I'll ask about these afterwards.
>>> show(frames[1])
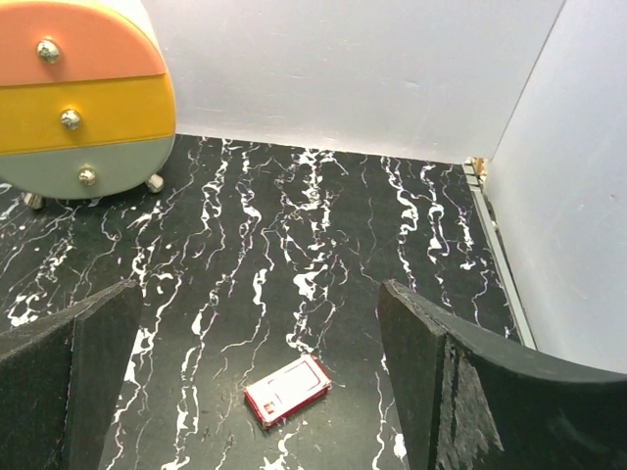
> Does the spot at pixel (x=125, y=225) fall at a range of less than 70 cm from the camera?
Yep
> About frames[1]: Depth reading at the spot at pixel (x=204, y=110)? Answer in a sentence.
That's 68.4 cm.
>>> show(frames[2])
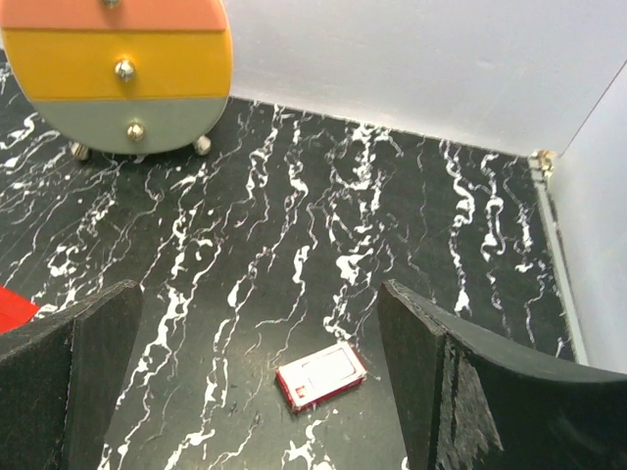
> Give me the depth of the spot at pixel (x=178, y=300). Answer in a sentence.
I'd say 41.3 cm.
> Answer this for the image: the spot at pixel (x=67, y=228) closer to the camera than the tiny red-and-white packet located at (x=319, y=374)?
Nope
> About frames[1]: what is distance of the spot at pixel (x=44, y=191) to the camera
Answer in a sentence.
The spot at pixel (x=44, y=191) sits about 49.5 cm away.
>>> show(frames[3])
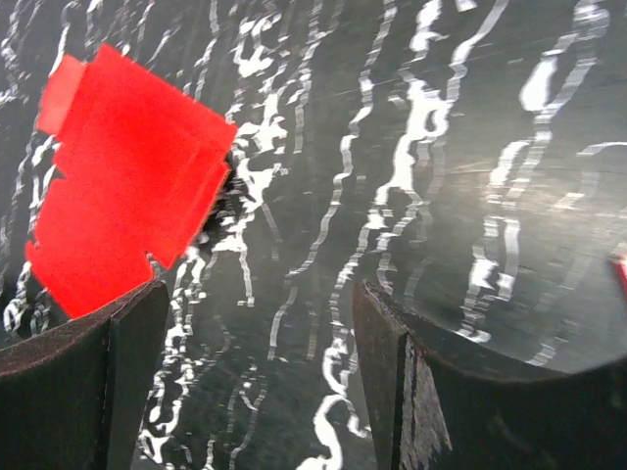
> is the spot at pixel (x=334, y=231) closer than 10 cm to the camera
Nope
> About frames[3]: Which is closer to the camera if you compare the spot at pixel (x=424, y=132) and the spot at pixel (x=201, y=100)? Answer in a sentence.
The spot at pixel (x=424, y=132) is in front.
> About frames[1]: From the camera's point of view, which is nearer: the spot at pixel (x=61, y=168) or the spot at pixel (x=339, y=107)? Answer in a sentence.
The spot at pixel (x=61, y=168) sits closer.
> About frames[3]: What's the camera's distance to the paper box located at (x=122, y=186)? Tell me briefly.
Approximately 35.0 cm.
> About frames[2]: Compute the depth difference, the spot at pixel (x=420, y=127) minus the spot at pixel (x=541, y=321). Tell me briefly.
Close to 21.1 cm.
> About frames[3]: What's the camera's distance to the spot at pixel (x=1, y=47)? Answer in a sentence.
It's about 43.3 cm away.
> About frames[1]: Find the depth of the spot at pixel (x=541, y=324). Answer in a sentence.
The camera is 50.8 cm from the spot at pixel (x=541, y=324).
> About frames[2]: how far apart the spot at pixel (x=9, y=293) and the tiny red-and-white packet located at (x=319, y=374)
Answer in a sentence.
I'd say 30.9 cm.
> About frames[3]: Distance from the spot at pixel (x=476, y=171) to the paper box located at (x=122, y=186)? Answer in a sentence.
That's roughly 27.4 cm.
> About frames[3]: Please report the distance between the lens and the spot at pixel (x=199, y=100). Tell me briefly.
Depth: 31.9 cm.
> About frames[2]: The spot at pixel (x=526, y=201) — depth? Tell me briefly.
Close to 59.4 cm.
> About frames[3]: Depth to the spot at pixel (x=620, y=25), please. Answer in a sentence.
I'd estimate 21.5 cm.
